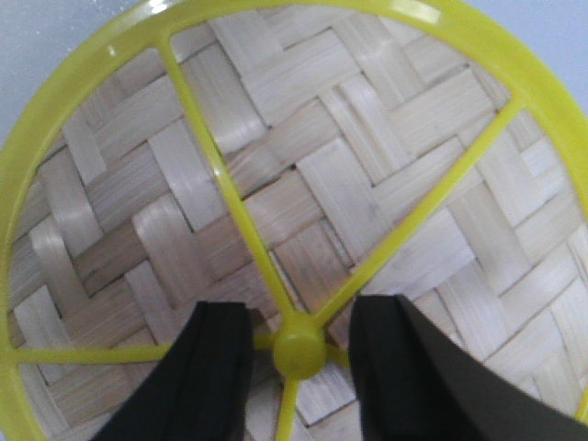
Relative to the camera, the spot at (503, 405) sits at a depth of 7 centimetres.
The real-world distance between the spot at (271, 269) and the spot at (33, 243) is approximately 8 centimetres.
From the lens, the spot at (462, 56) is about 14 centimetres away.
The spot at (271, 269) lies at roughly 13 centimetres from the camera.
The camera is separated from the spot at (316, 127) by 13 centimetres.
